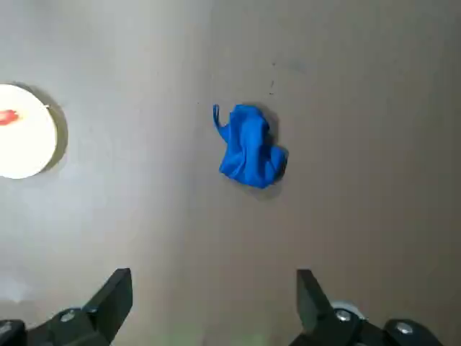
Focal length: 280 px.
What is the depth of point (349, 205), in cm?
57.1
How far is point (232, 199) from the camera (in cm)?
57.5
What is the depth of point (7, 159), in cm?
55.8
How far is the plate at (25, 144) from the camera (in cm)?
55.3
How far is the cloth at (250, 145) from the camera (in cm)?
52.3
